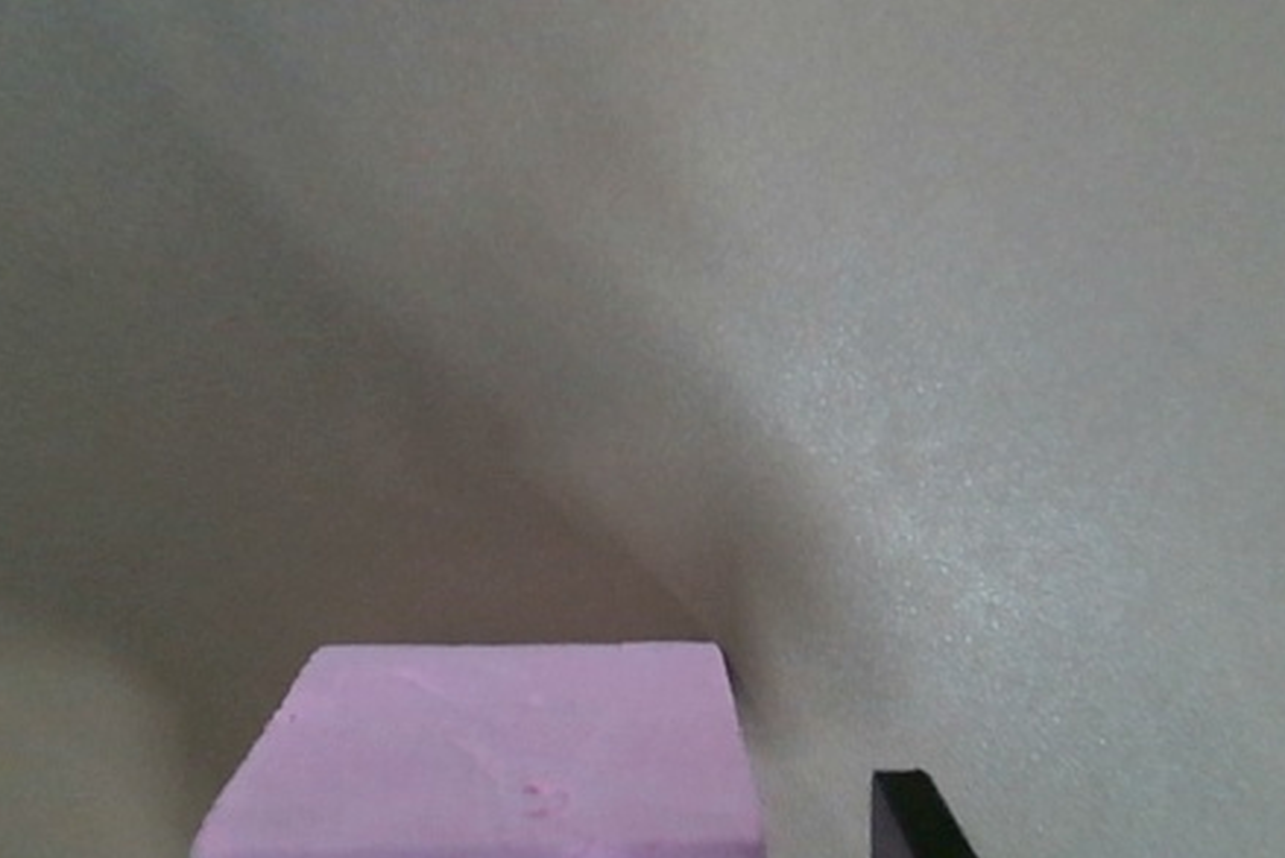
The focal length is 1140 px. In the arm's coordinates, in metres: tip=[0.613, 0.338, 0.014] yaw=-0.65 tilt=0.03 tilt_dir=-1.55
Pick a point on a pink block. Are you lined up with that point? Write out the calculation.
Pink block: pixel (481, 856)
Spot straight below the gripper: (541, 788)
Error right in the picture ≈ -0.004 m
Error up in the picture ≈ 0.016 m (measured in the arm's xy plane; from this camera angle, the point appears below the landing spot)
Picture right, in the arm's axes = (cos(yaw), sin(yaw)) = (cos(-0.65), sin(-0.65)) = (0.796, -0.605)
Picture up, in the arm's axes = (-sin(yaw), cos(yaw)) = (0.605, 0.796)
Move = error right * picture right + error up * picture up = -0.004 * (0.796, -0.605) + 0.016 * (0.605, 0.796) = (0.006, 0.015) m
Goal = tip + move = (0.613, 0.338) + (0.006, 0.015) = (0.619, 0.353) m
Distance to move = sqrt(0.006^2 + 0.015^2) = 0.016 m
Lined up (within 0.02 m)? 0.016 < 0.02, so yes
